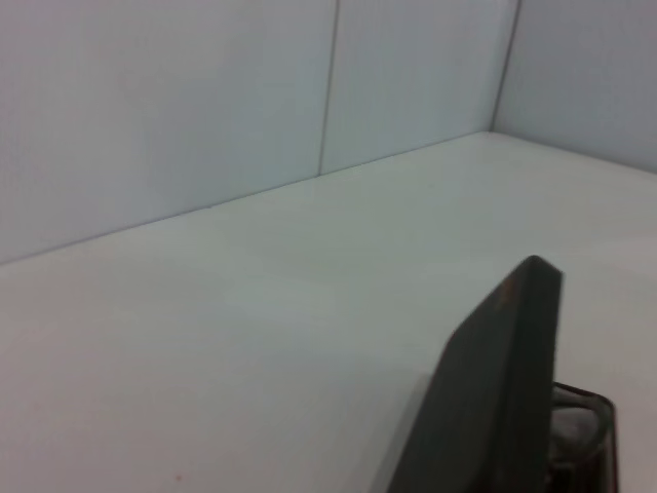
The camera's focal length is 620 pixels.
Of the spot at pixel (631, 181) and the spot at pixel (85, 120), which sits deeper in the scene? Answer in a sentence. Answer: Ranking the spot at pixel (631, 181) and the spot at pixel (85, 120) by depth, the farther comes out as the spot at pixel (631, 181).
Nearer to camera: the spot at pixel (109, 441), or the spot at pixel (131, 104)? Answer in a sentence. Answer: In the depth comparison of the spot at pixel (109, 441) and the spot at pixel (131, 104), the closer one is the spot at pixel (109, 441).
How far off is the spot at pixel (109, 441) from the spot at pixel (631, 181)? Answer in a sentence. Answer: As the crow flies, the spot at pixel (631, 181) to the spot at pixel (109, 441) is 68.0 cm.
